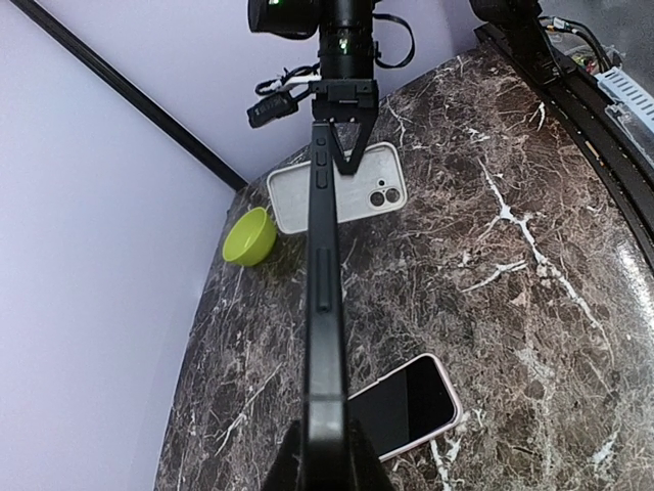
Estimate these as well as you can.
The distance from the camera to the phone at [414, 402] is 28.0 cm.
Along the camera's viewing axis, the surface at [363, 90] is 29.6 cm out.
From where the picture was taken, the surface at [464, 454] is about 23.3 cm away.
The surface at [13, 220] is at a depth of 46.0 cm.
